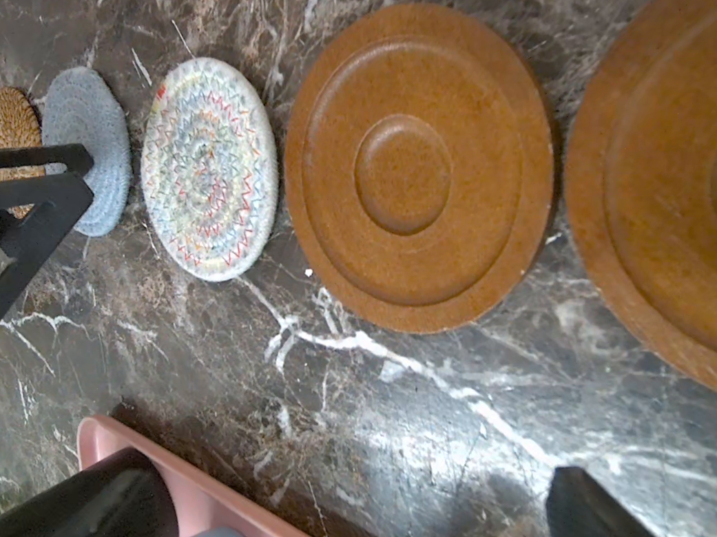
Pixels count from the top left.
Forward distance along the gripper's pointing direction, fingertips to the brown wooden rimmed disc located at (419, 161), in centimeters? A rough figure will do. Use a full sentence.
The along-axis distance from the fingertips to the brown wooden rimmed disc located at (419, 161) works out to 10cm.
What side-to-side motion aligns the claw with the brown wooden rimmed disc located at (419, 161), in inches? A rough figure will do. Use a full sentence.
The lateral offset of the brown wooden rimmed disc located at (419, 161) from the gripper fingertips is 1in right.
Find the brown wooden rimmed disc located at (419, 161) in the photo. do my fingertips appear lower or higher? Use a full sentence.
The fingertips are lower in the photo.
